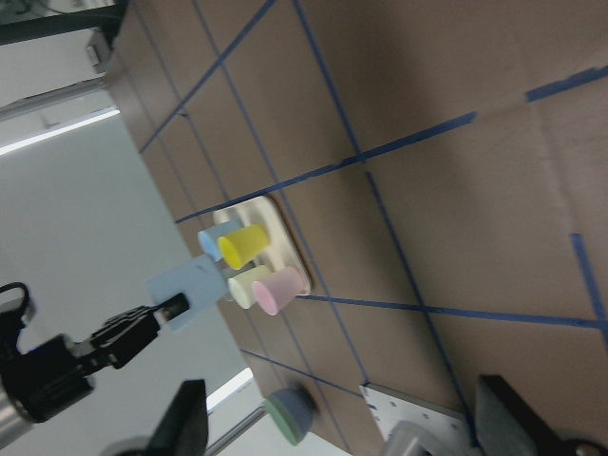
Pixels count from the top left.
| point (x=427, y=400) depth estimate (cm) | 74.7 |
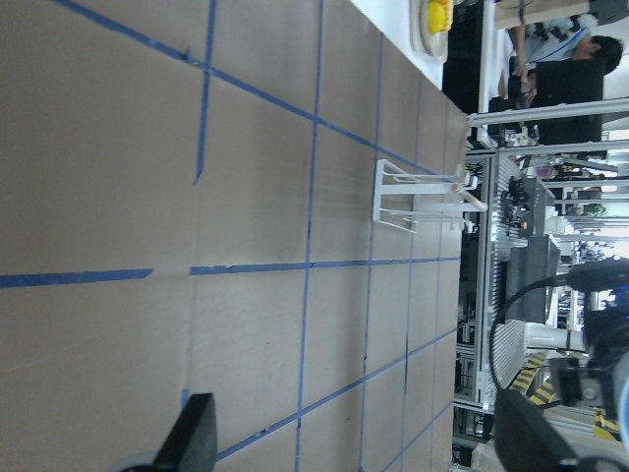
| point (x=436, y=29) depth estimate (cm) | 133.7 |
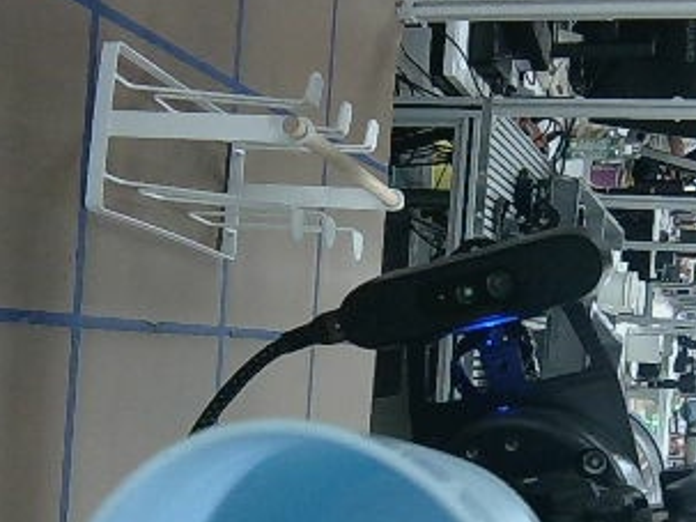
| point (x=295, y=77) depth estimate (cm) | 119.8 |
